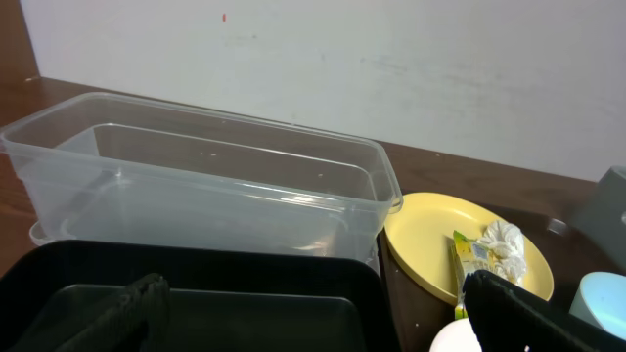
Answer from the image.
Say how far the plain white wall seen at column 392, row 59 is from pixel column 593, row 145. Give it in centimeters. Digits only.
42.7
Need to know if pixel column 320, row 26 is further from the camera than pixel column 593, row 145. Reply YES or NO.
NO
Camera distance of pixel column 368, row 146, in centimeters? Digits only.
34.2
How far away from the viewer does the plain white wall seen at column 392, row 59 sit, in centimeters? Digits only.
54.0
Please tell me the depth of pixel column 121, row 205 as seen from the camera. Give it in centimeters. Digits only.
25.8
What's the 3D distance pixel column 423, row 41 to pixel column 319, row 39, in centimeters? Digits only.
17.2
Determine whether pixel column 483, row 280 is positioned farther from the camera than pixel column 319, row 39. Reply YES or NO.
NO
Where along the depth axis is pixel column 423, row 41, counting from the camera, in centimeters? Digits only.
52.3
